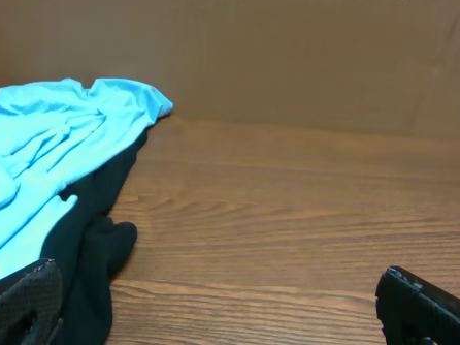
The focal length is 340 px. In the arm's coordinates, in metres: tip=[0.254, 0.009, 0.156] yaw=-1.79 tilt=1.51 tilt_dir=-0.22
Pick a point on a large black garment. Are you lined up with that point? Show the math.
Large black garment: pixel (92, 252)
Spot straight below the gripper: below the image
Offset right in the image: about -0.093 m
Offset up in the image: about 0.133 m
Image right, in the arm's axes = (cos(yaw), sin(yaw)) = (cos(-1.79), sin(-1.79)) = (-0.217, -0.976)
Image up, in the arm's axes = (-sin(yaw), cos(yaw)) = (0.976, -0.217)
Move = offset right * image right + offset up * image up = -0.093 * (-0.217, -0.976) + 0.133 * (0.976, -0.217) = (0.150, 0.062) m
Goal = tip + move = (0.254, 0.009) + (0.150, 0.062) = (0.404, 0.071) m
Distance to move = sqrt(0.150^2 + 0.062^2) = 0.162 m
Lined up (within 0.02 m)? 0.162 >= 0.02, so no
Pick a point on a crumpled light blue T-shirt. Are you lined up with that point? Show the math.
Crumpled light blue T-shirt: pixel (13, 169)
Spot straight below the gripper: below the image
Offset right in the image: about -0.210 m
Offset up in the image: about 0.235 m
Image right, in the arm's axes = (cos(yaw), sin(yaw)) = (cos(-1.79), sin(-1.79)) = (-0.217, -0.976)
Image up, in the arm's axes = (-sin(yaw), cos(yaw)) = (0.976, -0.217)
Move = offset right * image right + offset up * image up = -0.210 * (-0.217, -0.976) + 0.235 * (0.976, -0.217) = (0.275, 0.154) m
Goal = tip + move = (0.254, 0.009) + (0.275, 0.154) = (0.529, 0.163) m
Distance to move = sqrt(0.275^2 + 0.154^2) = 0.315 m
Lined up (within 0.02 m)? 0.315 >= 0.02, so no
